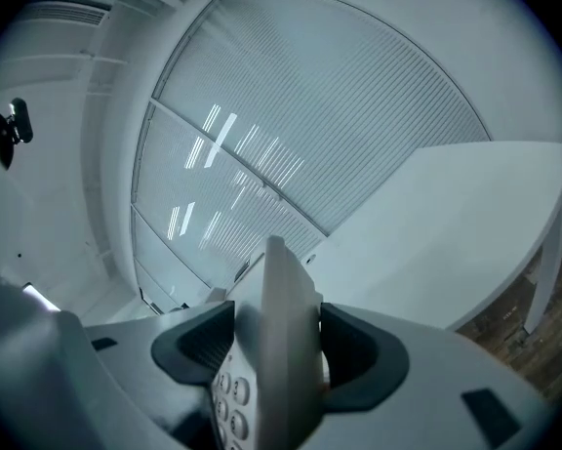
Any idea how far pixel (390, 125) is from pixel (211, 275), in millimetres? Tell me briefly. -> The vector from pixel (390, 125) to pixel (211, 275) has a length of 1523 millimetres.
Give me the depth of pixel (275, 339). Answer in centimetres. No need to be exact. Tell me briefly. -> Looking through the camera, pixel (275, 339) is about 7 centimetres away.
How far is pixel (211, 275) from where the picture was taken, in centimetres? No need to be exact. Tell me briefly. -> The range from the camera to pixel (211, 275) is 114 centimetres.
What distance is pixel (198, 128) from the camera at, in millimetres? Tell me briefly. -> Pixel (198, 128) appears at a camera distance of 717 millimetres.
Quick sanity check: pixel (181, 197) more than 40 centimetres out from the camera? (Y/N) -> Y
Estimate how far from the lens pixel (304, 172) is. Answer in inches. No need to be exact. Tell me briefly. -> In this image, the depth of pixel (304, 172) is roughly 27 inches.
